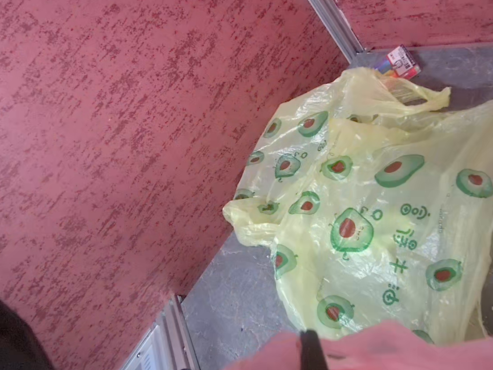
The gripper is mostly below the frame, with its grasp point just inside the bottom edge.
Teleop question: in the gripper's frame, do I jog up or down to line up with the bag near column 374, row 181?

Down.

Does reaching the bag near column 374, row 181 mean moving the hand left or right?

Right.

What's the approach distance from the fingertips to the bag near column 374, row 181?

319 mm.

